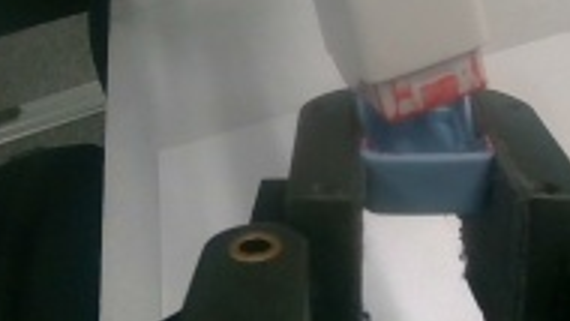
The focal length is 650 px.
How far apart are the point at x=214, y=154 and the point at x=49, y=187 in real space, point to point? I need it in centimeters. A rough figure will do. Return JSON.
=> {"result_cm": 18}
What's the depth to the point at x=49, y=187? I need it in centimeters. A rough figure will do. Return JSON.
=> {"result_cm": 36}
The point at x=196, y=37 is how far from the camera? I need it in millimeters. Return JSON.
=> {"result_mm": 260}
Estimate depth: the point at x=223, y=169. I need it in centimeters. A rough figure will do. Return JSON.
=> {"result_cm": 21}
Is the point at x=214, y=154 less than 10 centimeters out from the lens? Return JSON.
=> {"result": false}
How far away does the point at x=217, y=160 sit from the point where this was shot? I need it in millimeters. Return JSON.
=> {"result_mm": 211}
